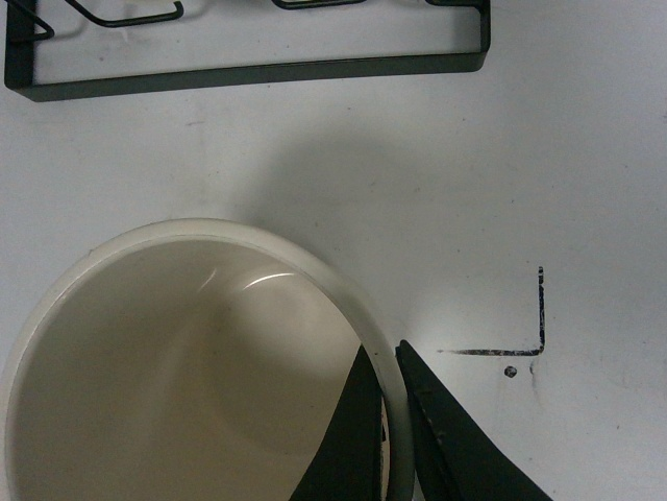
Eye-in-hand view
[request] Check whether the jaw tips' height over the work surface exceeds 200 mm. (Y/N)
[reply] N
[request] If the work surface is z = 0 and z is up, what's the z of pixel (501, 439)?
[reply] 0 mm
